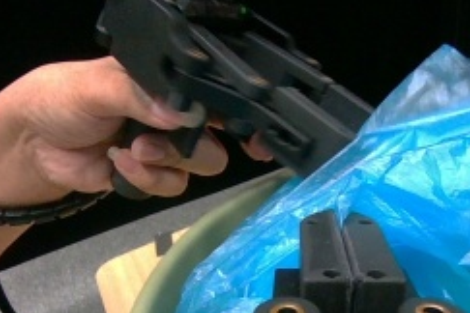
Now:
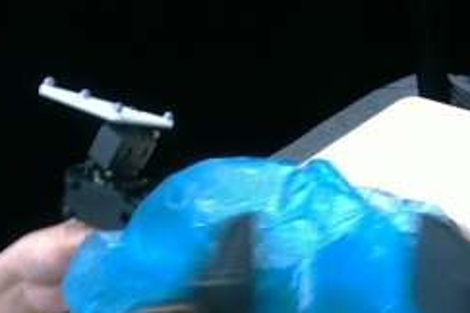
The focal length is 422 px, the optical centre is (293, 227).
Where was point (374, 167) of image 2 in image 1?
hidden
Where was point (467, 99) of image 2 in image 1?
out of view
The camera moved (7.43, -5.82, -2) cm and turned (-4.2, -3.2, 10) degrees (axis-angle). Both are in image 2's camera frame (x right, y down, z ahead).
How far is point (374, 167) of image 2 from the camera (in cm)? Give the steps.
In image 1: hidden, so can't triangulate
Depth ~ 58.4 cm
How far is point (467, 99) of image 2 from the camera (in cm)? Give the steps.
In image 1: out of view, so can't triangulate
Depth ~ 163.1 cm
